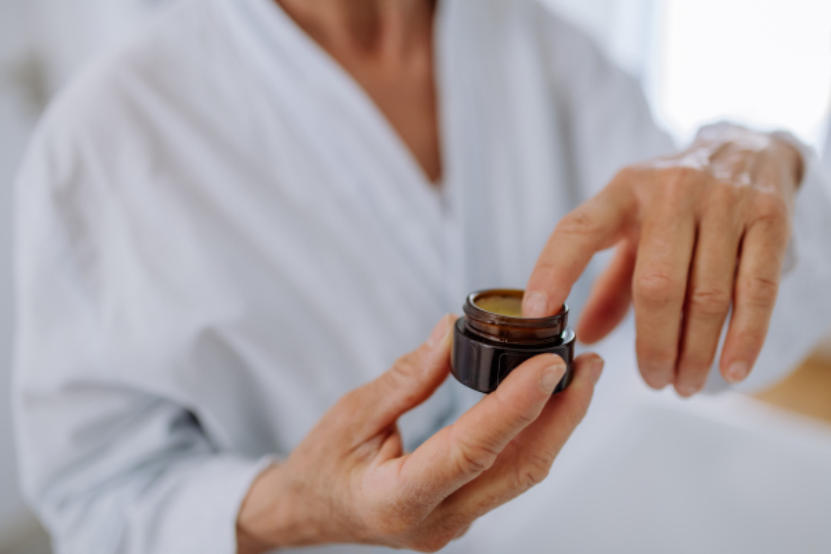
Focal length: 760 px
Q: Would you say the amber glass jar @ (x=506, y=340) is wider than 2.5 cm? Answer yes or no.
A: Yes
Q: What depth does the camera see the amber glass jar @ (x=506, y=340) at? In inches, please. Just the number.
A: 12
